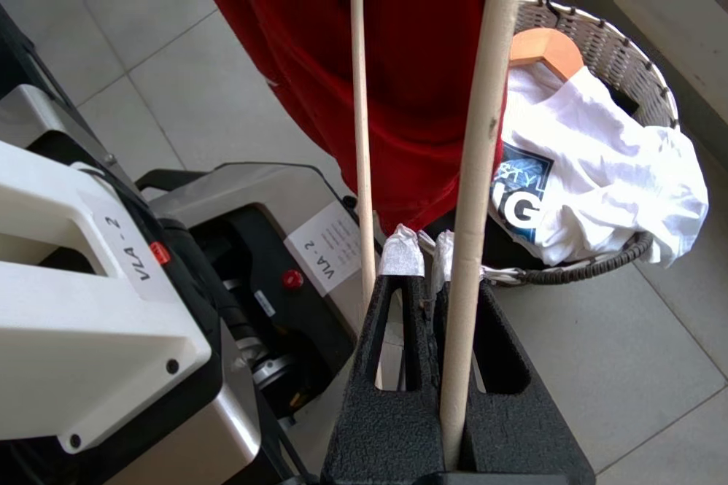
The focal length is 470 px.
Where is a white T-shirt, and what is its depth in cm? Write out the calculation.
Position in the image: (597, 181)
Opposite edges: (503, 160), (702, 179)
Span in the image = √((702 − 503)² + (179 − 160)²) = 200 px
True span ≈ 21.5 cm
Depth = focal length × true span / span in the image = 470 × 21.5 / 200 = 50.5 cm
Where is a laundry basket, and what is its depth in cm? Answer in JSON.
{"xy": [616, 59], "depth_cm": 58.6}
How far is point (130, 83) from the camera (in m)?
1.059
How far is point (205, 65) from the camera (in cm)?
104.5
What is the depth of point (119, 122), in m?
1.044
